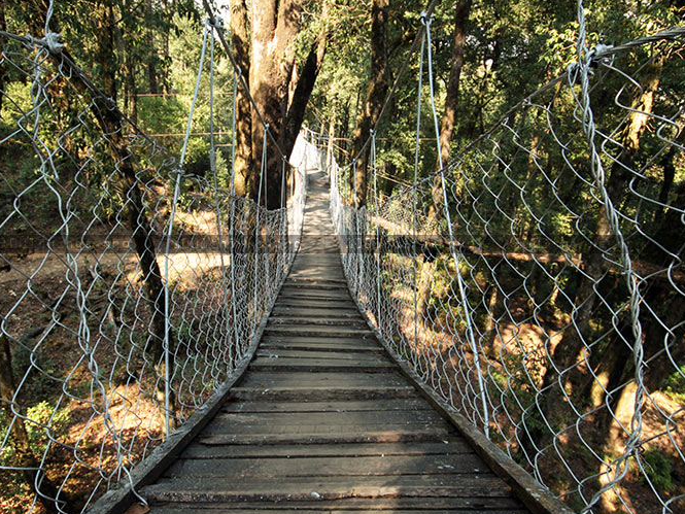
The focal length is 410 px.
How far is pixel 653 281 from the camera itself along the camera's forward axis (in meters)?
5.64

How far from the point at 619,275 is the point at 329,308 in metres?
4.67

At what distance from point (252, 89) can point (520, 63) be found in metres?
7.94

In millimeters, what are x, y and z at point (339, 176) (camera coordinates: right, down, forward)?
(-108, -1812, 9238)

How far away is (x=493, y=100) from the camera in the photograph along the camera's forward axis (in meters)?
12.6

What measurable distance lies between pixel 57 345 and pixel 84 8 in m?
5.26

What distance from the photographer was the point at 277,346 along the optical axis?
2768 millimetres

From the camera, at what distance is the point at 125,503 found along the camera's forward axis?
116cm

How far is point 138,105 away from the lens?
11.9 metres

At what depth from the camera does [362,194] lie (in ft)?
18.6

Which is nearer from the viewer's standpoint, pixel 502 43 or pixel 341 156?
pixel 502 43

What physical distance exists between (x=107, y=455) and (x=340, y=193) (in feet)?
20.2

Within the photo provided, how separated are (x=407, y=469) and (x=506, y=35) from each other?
34.8ft

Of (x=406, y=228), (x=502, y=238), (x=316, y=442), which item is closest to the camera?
(x=316, y=442)

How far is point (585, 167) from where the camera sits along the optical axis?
9.03 metres

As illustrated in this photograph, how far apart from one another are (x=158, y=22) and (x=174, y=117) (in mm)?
9410

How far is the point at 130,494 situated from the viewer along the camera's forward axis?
1183mm

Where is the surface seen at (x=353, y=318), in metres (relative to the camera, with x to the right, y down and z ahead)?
(0.09, 0.55, 3.67)

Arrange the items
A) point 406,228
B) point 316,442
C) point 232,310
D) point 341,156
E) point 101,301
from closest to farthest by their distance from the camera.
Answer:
point 316,442
point 232,310
point 406,228
point 101,301
point 341,156

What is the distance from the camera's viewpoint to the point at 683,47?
14.4ft

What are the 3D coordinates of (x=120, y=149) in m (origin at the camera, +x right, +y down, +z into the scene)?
(-1.73, -0.83, 3.04)

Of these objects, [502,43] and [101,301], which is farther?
[502,43]

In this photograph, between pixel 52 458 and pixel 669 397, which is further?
pixel 669 397
